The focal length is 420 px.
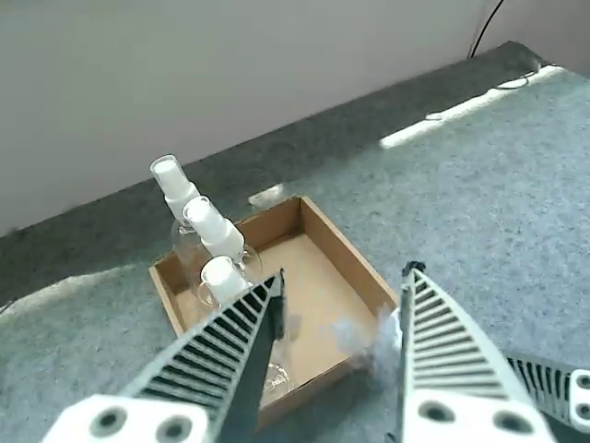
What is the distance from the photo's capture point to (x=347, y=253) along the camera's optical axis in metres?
0.351

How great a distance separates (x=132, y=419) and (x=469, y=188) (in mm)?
435

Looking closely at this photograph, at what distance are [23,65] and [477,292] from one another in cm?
43.3

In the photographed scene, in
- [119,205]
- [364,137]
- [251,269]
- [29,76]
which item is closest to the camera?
[251,269]

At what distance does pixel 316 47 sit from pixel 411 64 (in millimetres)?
172

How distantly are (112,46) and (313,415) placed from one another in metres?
0.356

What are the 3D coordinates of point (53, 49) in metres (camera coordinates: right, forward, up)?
(-0.207, 0.357, 0.146)

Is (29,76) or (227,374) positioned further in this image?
(29,76)

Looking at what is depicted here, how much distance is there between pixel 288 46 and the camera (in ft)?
1.546

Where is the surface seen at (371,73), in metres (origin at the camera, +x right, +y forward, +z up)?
(0.103, 0.563, 0.198)

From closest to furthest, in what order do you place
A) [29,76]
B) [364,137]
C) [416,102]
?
[29,76] → [364,137] → [416,102]

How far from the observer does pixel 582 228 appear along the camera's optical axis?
0.400m

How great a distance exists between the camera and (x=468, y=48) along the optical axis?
63.4 cm

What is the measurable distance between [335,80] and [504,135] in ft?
0.716

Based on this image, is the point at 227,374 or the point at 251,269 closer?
the point at 227,374

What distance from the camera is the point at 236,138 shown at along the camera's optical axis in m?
0.515

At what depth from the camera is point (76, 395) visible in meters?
0.317

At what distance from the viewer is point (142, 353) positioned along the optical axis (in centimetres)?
33.8

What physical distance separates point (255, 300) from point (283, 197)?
33.3 centimetres

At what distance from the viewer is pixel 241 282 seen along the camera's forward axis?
0.716 feet

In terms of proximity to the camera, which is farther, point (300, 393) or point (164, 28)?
point (164, 28)

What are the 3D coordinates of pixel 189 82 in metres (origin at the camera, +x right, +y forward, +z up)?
(-0.110, 0.439, 0.145)

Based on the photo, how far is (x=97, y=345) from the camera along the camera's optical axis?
1.131 ft
